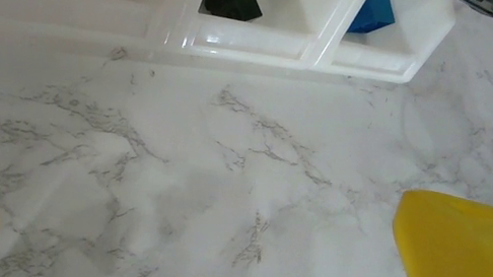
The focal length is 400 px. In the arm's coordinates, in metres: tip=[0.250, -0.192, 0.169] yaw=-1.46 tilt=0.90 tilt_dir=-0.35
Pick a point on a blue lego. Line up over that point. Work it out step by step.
Blue lego: at (375, 15)
Where the gripper would land: (59, 196)
Offset right in the picture ≈ 0.252 m
Offset up in the picture ≈ 0.157 m
Picture right, in the arm's axes = (cos(yaw), sin(yaw)) = (cos(-1.46), sin(-1.46)) = (0.111, -0.994)
Picture up, in the arm's axes = (-sin(yaw), cos(yaw)) = (0.994, 0.111)
Move = offset right * picture right + offset up * picture up = 0.252 * (0.111, -0.994) + 0.157 * (0.994, 0.111) = (0.184, -0.233) m
Target = tip + move = (0.250, -0.192) + (0.184, -0.233) = (0.434, -0.425) m
Distance to move = sqrt(0.184^2 + (-0.233)^2) = 0.297 m
Lined up before moving (within 0.02 m)? 0.297 >= 0.02, so no
